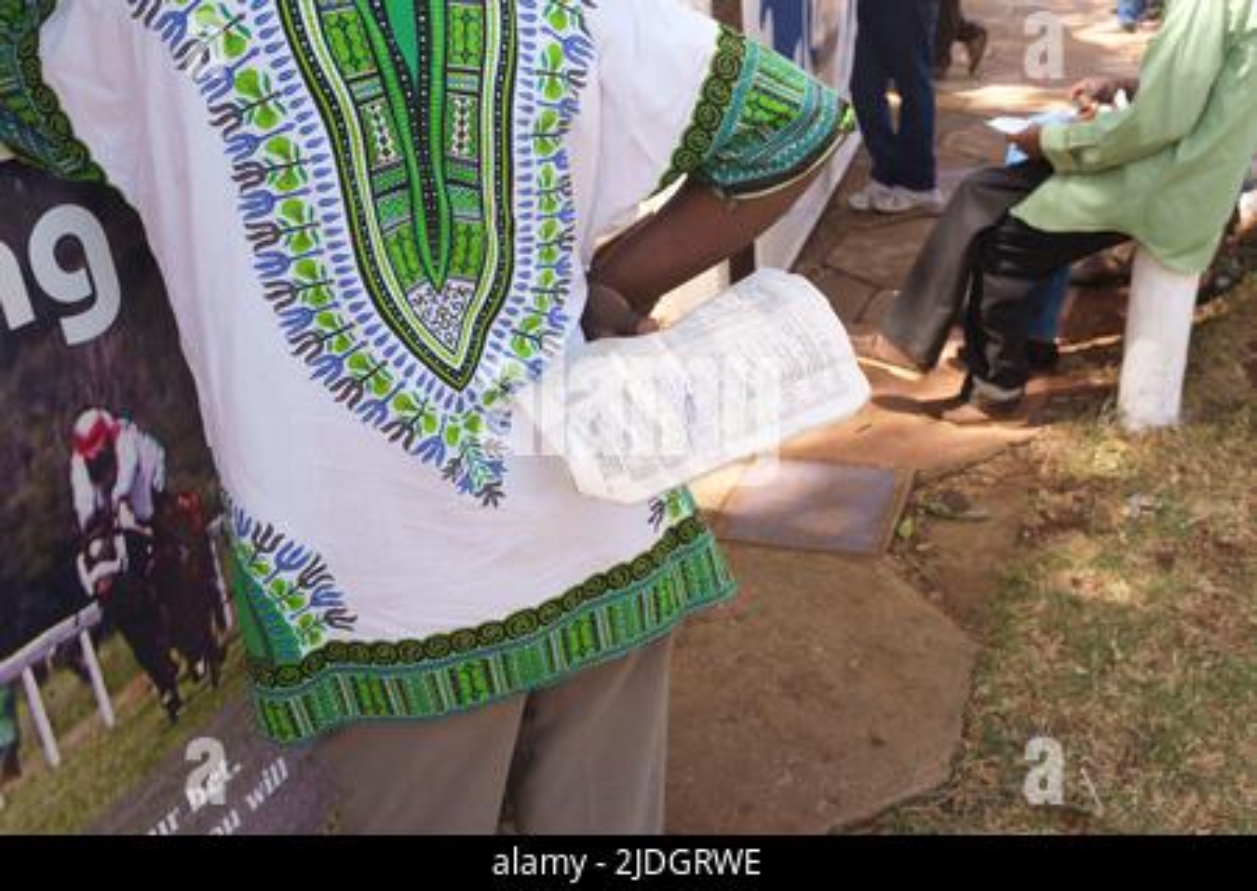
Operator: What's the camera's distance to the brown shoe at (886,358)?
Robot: 450.3 cm
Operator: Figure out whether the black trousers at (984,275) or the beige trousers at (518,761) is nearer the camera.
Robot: the beige trousers
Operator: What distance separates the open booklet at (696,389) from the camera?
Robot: 215.1 cm
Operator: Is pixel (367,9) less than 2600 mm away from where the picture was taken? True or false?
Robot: true
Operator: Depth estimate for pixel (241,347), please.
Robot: 207.9 cm
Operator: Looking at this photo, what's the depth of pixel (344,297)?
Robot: 208.0 cm
